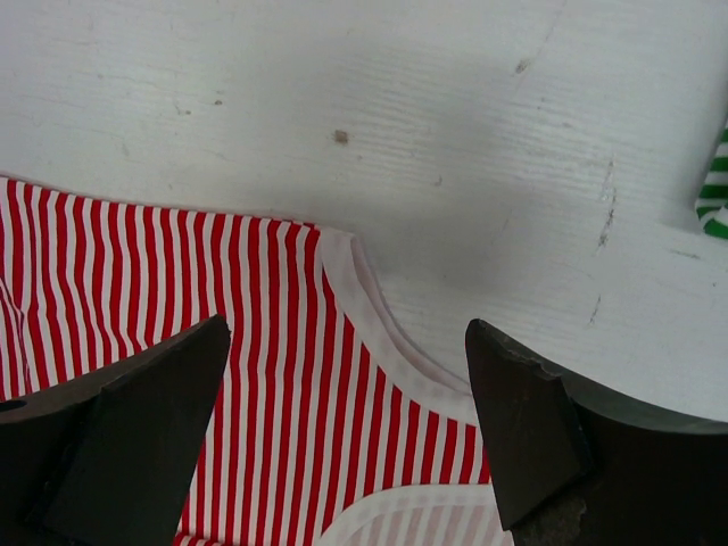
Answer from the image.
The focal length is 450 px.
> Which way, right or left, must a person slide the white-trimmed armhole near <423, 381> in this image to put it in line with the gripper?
left
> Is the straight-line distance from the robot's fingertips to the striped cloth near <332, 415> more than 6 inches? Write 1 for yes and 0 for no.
0
